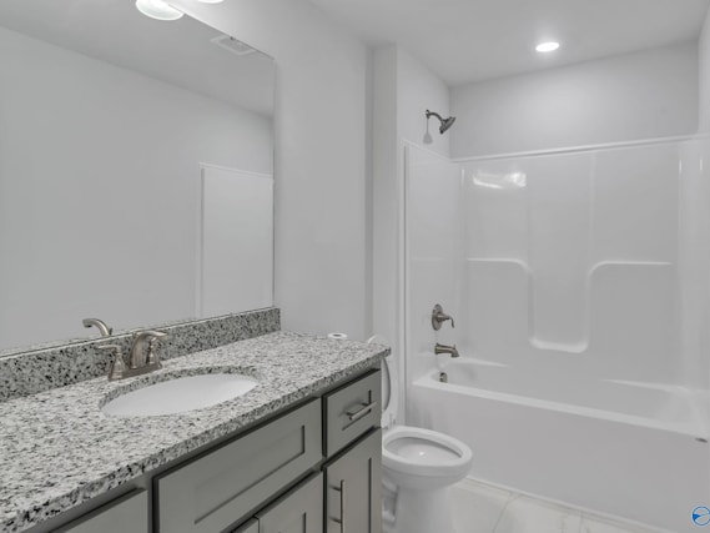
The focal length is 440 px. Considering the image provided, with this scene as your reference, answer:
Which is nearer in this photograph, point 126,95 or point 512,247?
point 126,95

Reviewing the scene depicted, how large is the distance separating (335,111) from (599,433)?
2075 mm

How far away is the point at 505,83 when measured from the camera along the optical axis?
3.11 m

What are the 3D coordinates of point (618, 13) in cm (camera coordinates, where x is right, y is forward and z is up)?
(134, 222, 129)

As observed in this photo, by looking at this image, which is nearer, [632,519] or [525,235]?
[632,519]

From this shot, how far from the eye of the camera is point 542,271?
307 cm

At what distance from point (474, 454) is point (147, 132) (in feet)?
7.42

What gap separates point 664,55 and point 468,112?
1218 millimetres

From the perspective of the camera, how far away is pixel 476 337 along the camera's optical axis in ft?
10.8

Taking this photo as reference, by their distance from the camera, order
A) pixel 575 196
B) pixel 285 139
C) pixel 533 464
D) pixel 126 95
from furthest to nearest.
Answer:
pixel 575 196, pixel 533 464, pixel 285 139, pixel 126 95

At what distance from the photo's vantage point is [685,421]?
235 cm

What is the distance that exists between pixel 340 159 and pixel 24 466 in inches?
72.9

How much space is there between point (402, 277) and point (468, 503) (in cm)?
125

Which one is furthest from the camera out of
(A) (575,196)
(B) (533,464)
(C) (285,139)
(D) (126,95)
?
(A) (575,196)

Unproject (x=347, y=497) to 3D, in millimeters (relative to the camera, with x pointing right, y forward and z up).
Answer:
(-21, 1316, -683)

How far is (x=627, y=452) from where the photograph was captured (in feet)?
6.87

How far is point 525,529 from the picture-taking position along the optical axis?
6.84 ft

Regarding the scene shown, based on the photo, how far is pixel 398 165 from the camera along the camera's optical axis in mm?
2538

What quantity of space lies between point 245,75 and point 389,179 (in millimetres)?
1021

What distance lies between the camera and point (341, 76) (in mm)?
2300

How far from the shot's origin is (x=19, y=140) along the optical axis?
1.14 m

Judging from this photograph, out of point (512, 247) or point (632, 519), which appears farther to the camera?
point (512, 247)

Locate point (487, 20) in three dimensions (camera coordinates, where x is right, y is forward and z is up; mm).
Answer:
(690, 2293, 1281)
